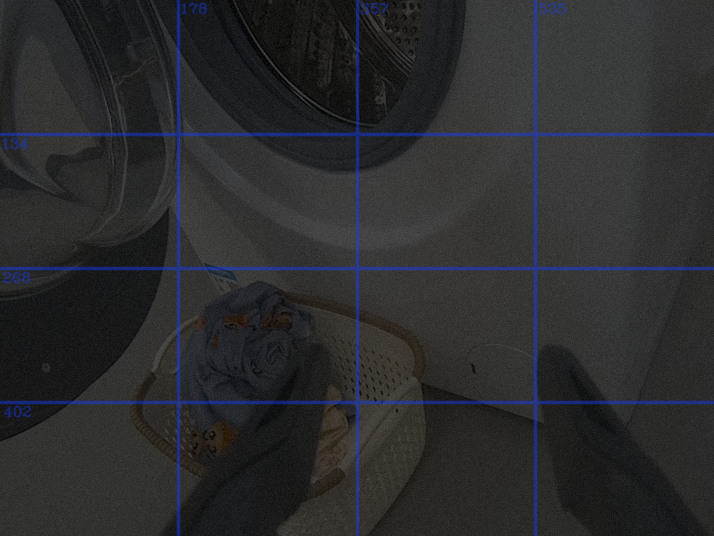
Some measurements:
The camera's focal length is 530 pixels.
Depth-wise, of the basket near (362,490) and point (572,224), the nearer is point (572,224).
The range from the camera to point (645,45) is 26.5 cm.
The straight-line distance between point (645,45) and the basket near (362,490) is 38.7 cm.
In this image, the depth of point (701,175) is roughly 56.3 cm.
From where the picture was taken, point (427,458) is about 54.7 cm away.
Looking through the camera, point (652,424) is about 50.1 cm away.
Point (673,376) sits 53.9 cm from the camera.
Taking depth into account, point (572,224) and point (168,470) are 53.5 cm apart.
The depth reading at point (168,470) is 63.6 cm.
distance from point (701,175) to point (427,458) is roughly 44.4 cm
